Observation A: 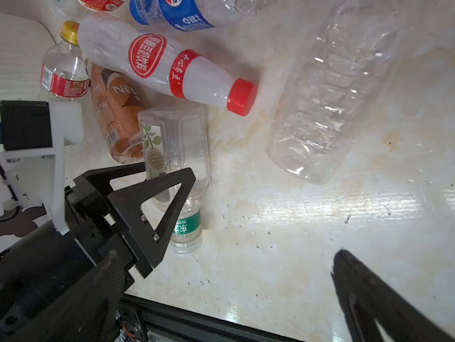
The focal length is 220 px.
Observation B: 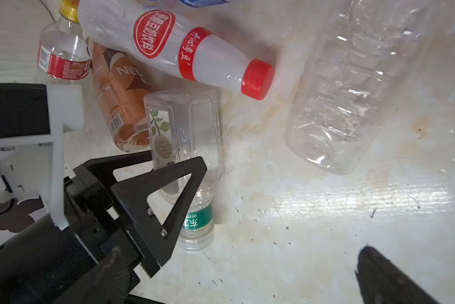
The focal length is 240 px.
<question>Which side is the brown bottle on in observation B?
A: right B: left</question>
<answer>B: left</answer>
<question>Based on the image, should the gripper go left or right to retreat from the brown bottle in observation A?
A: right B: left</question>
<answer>A: right</answer>
